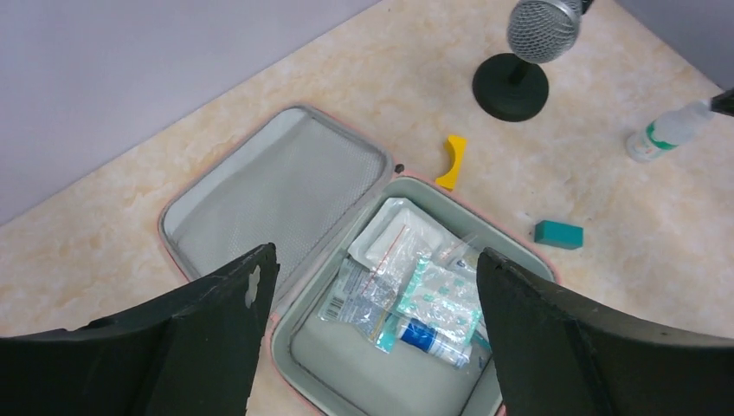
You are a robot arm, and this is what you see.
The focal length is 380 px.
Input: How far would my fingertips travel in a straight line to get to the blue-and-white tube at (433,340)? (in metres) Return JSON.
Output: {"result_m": 0.29}
